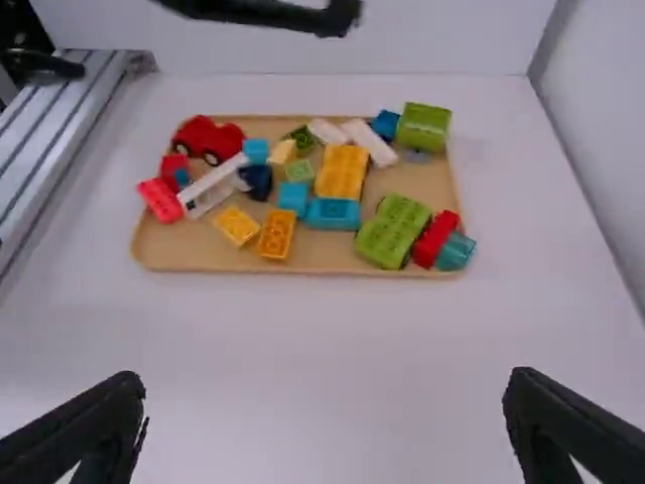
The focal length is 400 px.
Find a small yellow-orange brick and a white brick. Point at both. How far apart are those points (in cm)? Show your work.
Small yellow-orange brick: pixel (237, 225), depth ≈ 44.5 cm
White brick: pixel (215, 187), depth ≈ 47.2 cm
Gap across the image ≈ 5.7 cm
Depth gap = 47.2 − 44.5 = 2.7 cm
Distance = √(gap across the image² + depth gap²) = √(5.7² + 2.7²) = 6.3 cm
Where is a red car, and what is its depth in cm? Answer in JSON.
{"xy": [207, 139], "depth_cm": 52.3}
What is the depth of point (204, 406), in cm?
35.5
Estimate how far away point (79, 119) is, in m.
0.55
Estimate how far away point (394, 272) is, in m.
0.42
